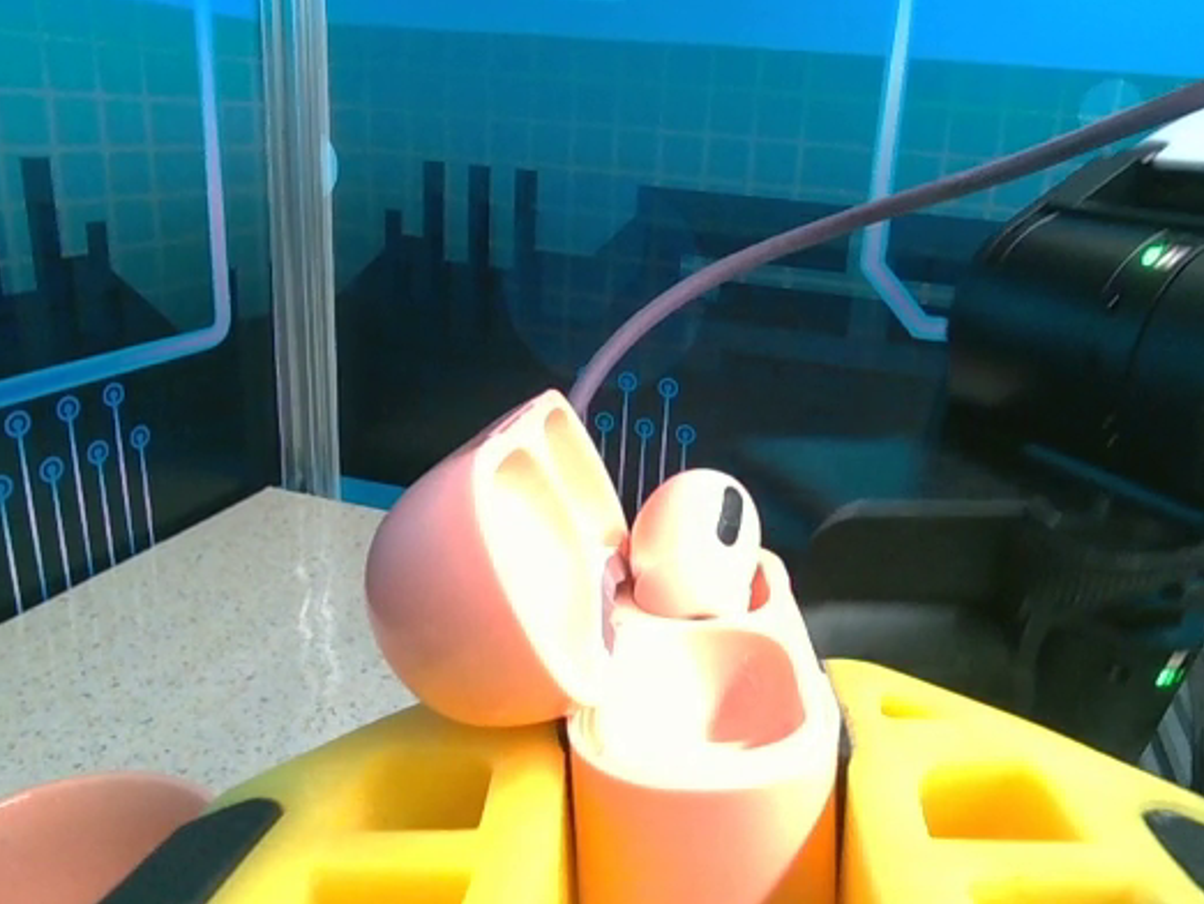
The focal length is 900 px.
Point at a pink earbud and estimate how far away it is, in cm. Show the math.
Position in the image: (693, 533)
Opposite edges: (630, 543), (759, 543)
Apparent size = 759 - 630 = 129 px
Real size ≈ 1.4 cm
Depth = focal length * real size / apparent size = 900 * 1.4 / 129 = 9.8 cm
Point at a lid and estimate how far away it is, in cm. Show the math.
Position in the image: (499, 554)
Opposite edges: (441, 465), (579, 707)
Apparent size = sqrt((579 - 441)^2 + (707 - 465)^2) = 279 px
Real size ≈ 2.0 cm
Depth = focal length * real size / apparent size = 900 * 2.0 / 279 = 6.5 cm
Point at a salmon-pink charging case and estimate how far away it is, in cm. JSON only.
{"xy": [704, 722], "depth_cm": 7.2}
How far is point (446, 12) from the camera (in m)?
0.733
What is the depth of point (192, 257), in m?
0.708
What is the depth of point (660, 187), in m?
0.726
